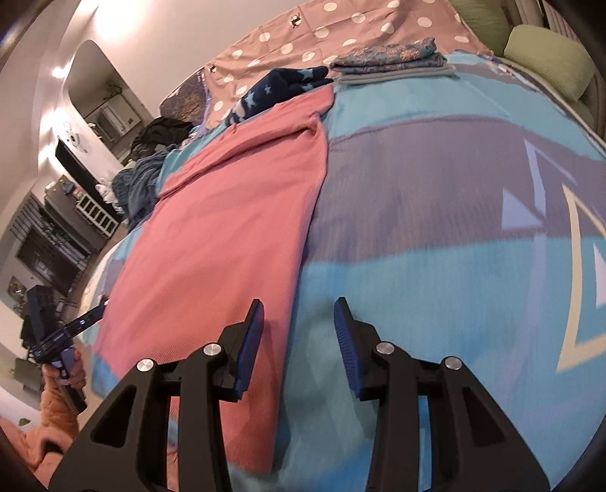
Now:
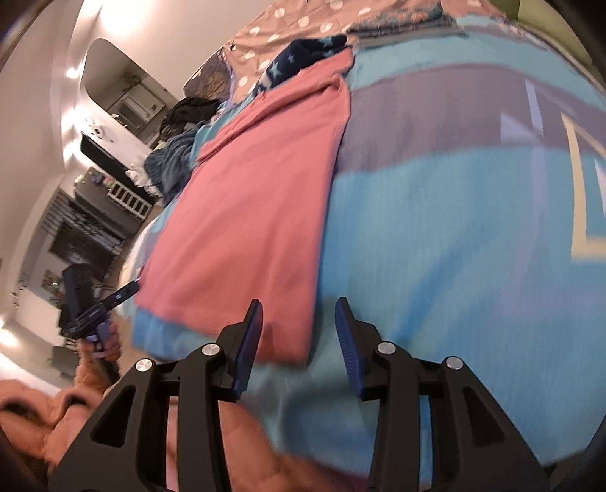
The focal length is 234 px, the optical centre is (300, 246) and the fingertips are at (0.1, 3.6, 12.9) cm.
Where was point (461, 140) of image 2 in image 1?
[457, 224]
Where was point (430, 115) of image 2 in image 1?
[421, 184]
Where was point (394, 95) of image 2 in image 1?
[380, 151]
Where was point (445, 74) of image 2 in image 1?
[439, 128]
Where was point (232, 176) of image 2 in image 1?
[192, 226]
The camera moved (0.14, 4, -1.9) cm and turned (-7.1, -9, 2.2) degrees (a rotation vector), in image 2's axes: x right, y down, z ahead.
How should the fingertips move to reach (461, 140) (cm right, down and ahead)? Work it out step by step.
Match in image 1: (457, 224)
Lens distortion: too large to triangulate
Estimated depth ~ 11.7 cm
Right of the camera ~ 10.8 cm
Down from the camera ~ -7.1 cm
Offset = (right, down, depth) - fingertips = (10.8, -7.1, 11.7) - (0.1, 3.6, 12.9) = (10.7, -10.7, -1.2) cm
Between the fingers? no
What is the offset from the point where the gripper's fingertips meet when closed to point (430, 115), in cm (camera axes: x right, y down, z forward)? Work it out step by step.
Match in image 1: (421, 184)
Lens distortion: too large to triangulate
Estimated depth ~ 14.5 cm
Right of the camera ~ 10.5 cm
Down from the camera ~ -10.6 cm
Offset = (right, down, depth) - fingertips = (10.5, -10.6, 14.5) - (0.1, 3.6, 12.9) = (10.4, -14.2, 1.6) cm
Between the fingers? no
